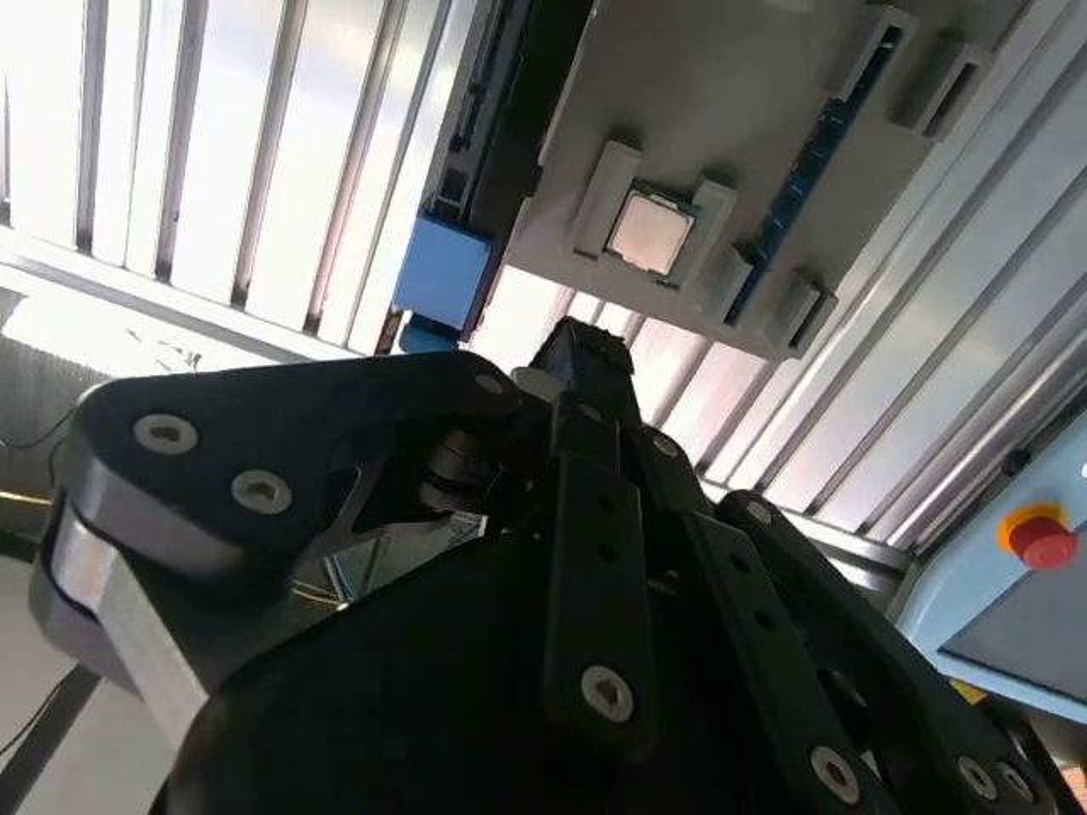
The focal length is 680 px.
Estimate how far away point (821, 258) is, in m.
0.329
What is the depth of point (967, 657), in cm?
44.6
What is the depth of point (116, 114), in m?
0.312
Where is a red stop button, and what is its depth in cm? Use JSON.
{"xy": [1043, 544], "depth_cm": 36.3}
